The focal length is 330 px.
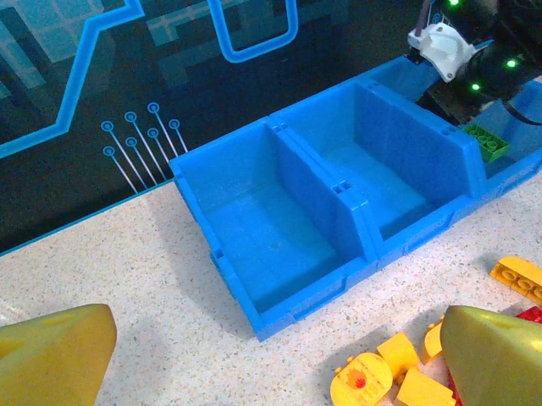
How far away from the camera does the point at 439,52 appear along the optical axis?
1.320 feet

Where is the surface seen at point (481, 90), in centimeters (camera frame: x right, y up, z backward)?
(23.8, 12.6, -36.9)

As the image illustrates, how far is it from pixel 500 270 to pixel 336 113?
298 millimetres

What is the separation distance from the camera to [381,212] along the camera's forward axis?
458mm

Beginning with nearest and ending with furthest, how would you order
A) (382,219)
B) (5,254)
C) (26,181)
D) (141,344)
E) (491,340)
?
(491,340) < (141,344) < (382,219) < (26,181) < (5,254)

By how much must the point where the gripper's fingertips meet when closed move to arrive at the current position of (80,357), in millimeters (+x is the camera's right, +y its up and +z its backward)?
(-48, -4, 14)

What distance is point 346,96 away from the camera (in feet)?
1.60

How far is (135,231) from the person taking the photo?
1.683 ft

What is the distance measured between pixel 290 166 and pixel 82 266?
340 mm

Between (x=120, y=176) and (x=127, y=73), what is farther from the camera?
(x=120, y=176)

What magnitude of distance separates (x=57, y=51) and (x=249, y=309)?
39.5 centimetres

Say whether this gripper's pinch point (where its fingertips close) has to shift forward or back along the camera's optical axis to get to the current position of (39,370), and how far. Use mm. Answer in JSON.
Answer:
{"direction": "back", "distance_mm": 27}

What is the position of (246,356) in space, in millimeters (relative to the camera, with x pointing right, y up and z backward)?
(-28, -172, -366)

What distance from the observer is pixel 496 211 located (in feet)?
1.42

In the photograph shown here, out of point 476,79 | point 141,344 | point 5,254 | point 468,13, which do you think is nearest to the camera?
point 468,13

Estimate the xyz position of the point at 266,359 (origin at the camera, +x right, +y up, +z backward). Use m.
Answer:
(-0.005, -0.173, -0.360)

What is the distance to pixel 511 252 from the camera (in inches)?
15.49

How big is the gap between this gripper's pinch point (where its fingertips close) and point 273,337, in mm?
305

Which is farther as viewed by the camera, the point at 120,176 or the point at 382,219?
the point at 120,176

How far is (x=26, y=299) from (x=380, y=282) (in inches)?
19.10

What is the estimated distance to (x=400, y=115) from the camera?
0.43m

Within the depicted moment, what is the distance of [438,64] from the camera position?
0.40 meters

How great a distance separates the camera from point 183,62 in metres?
0.48

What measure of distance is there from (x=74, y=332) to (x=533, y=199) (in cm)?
53.6

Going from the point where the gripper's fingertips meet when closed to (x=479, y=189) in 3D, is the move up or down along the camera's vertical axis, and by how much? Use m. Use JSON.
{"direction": "up", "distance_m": 0.050}

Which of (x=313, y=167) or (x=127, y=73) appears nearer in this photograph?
(x=313, y=167)

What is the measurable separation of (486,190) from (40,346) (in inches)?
17.44
